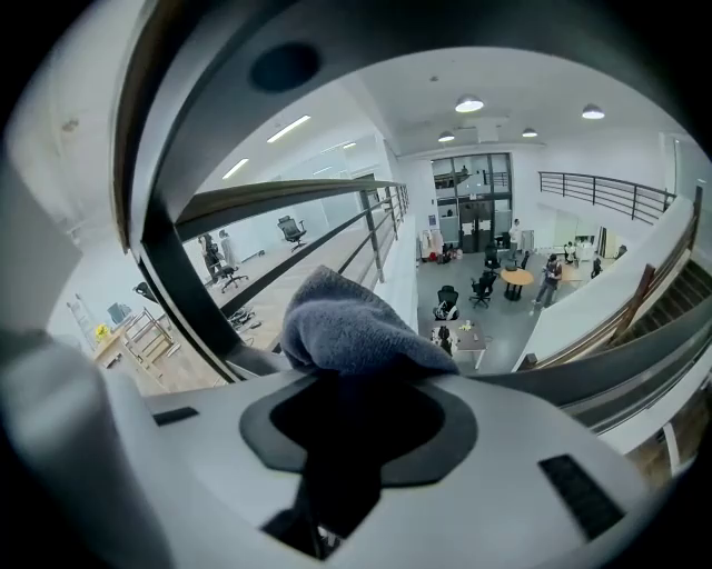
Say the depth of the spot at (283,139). 422.2 cm
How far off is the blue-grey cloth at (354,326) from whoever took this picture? 9.2 cm
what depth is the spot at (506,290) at 452.0 cm
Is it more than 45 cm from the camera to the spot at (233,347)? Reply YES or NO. NO
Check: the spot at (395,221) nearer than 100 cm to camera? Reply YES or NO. NO
